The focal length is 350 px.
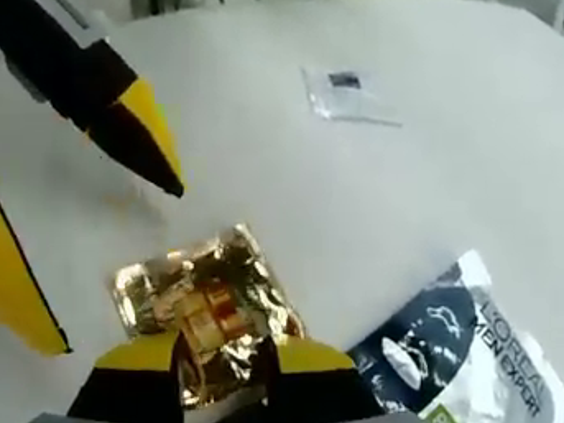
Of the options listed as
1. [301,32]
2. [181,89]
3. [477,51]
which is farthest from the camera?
[477,51]

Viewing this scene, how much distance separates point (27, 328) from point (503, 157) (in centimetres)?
28.4

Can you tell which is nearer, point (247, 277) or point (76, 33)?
point (76, 33)

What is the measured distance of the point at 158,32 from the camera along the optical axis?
27.7cm

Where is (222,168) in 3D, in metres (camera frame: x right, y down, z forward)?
(-0.031, -0.022, 0.180)

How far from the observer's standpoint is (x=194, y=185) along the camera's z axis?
171mm

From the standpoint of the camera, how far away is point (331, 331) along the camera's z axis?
0.439 feet

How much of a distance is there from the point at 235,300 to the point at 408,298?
0.249 ft

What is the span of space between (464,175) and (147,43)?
0.270 m

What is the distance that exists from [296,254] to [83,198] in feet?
0.359

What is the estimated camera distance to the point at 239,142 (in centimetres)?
19.4

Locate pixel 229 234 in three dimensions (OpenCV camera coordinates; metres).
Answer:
(-0.023, 0.010, 0.155)

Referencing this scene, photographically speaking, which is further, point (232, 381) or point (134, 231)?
point (134, 231)

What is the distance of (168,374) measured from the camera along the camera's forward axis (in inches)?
3.07

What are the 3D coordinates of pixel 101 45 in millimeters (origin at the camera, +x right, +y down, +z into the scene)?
(-68, -64, 109)

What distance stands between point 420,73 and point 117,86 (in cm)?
26.1

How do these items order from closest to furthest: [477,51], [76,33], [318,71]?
[76,33]
[318,71]
[477,51]

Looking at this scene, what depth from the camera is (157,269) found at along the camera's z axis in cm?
14.0

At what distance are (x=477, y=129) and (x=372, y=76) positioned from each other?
0.313ft

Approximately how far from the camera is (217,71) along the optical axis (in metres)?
0.239

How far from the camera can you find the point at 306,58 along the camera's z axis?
0.871ft

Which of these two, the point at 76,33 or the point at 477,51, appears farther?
the point at 477,51

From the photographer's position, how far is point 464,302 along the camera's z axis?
144 millimetres
